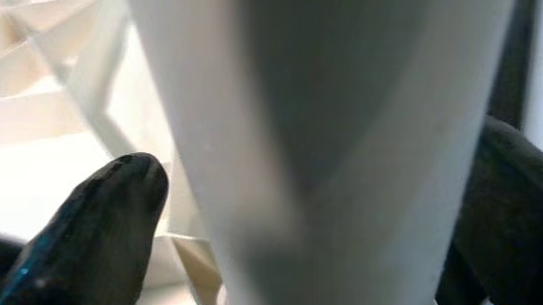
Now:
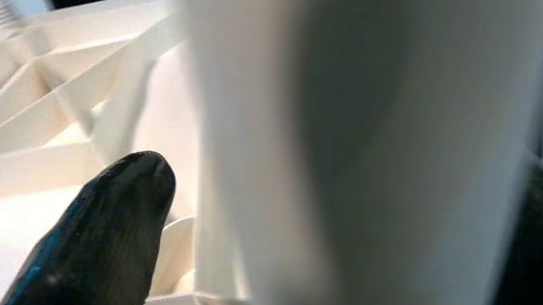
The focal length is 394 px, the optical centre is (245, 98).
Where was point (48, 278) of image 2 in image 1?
on the gripper
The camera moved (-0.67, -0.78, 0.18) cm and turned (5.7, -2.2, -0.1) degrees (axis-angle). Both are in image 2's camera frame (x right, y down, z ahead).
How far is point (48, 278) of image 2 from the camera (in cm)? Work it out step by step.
Same point in image 1: it moves with the camera, so can't triangulate
Estimated depth: about 5.8 cm
